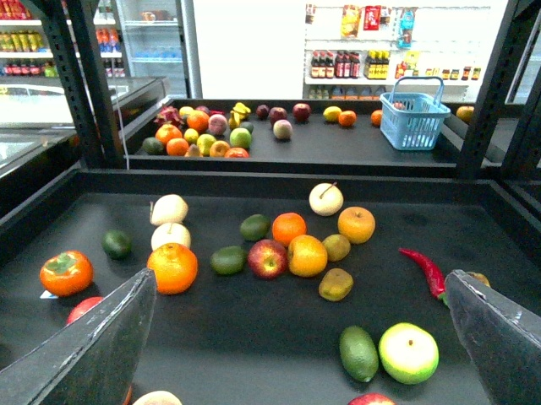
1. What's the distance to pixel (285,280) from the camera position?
0.700 m
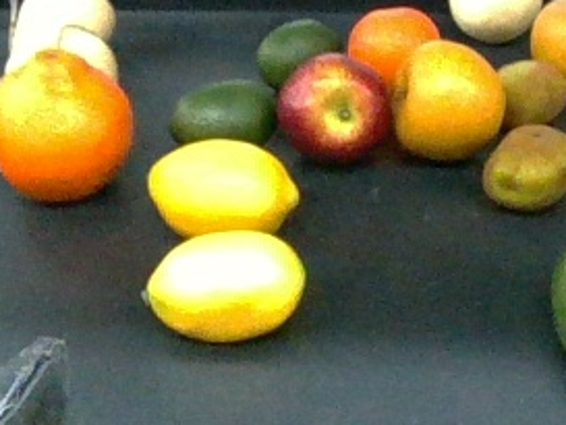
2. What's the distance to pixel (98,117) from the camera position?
0.566 m
